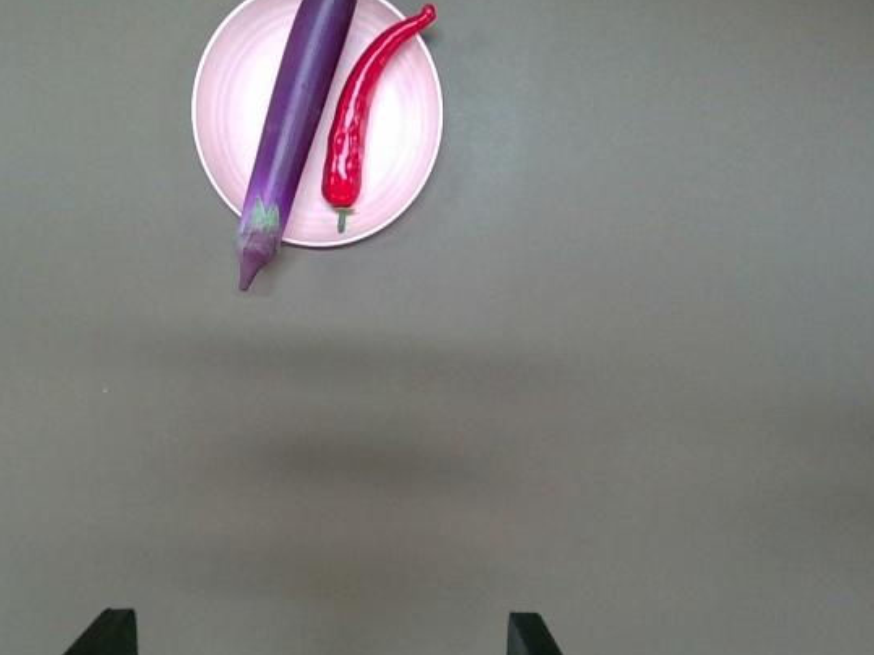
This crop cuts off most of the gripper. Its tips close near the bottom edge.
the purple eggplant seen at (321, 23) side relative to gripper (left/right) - Left
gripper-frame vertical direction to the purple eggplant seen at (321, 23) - Up
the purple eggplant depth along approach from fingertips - 31.6 cm
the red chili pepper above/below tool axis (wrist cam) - 20.9 cm up
